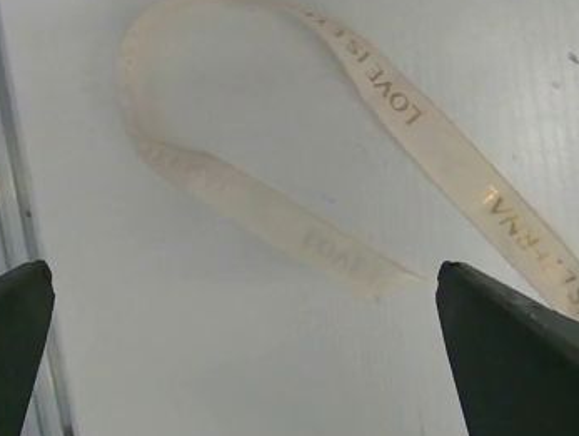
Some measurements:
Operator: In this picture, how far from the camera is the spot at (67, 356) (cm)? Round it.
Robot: about 39 centimeters
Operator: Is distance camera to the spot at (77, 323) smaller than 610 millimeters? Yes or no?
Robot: yes
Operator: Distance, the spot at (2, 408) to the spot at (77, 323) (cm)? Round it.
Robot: about 28 centimeters
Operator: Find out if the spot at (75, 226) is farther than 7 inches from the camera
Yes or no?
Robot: yes
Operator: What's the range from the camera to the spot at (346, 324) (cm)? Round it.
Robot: about 35 centimeters
